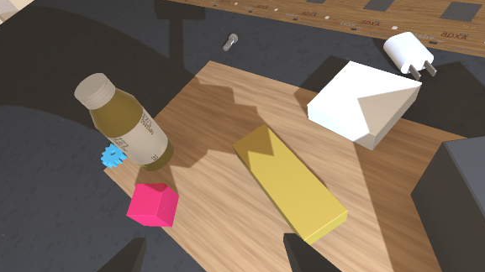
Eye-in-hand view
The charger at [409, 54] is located 10.0 in from the end effector's fingertips.
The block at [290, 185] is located 4.2 in from the end effector's fingertips.
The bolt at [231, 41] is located 12.4 in from the end effector's fingertips.
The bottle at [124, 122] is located 6.0 in from the end effector's fingertips.
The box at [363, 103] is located 7.2 in from the end effector's fingertips.
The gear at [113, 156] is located 9.3 in from the end effector's fingertips.
